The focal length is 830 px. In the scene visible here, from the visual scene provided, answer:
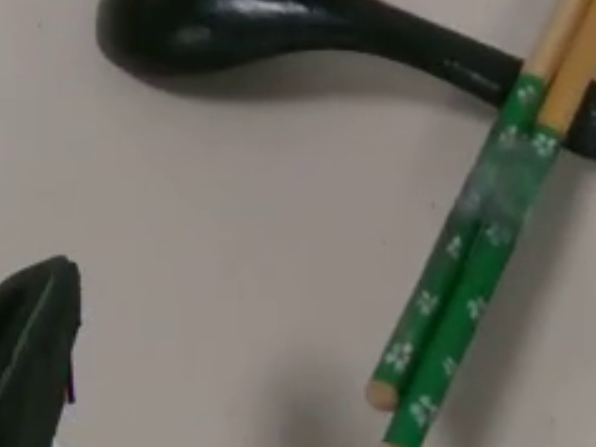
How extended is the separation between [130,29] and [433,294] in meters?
0.105

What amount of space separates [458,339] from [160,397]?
3.13 inches

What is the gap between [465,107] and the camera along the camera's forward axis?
0.225 m

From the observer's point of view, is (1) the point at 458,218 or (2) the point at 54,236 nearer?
(1) the point at 458,218

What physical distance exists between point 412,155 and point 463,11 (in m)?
0.049

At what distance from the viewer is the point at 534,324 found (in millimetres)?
199

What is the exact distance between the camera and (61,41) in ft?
0.821

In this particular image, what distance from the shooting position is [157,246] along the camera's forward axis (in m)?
0.219

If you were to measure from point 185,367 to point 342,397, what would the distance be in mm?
40

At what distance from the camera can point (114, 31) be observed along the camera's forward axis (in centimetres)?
21.6

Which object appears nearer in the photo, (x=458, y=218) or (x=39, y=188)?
(x=458, y=218)

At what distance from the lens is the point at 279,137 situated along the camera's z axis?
0.748ft

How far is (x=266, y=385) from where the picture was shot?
200 millimetres

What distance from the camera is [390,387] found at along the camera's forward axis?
16.0 centimetres

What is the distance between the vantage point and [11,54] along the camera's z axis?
25.1 centimetres

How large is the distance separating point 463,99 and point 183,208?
8.1cm

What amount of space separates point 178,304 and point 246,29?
2.77 inches

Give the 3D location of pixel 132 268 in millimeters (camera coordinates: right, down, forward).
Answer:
(-43, 12, 217)

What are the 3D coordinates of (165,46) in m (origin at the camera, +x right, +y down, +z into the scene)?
(-0.033, -0.044, 0.212)

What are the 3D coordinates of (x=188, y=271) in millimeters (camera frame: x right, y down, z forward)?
(-28, 13, 215)
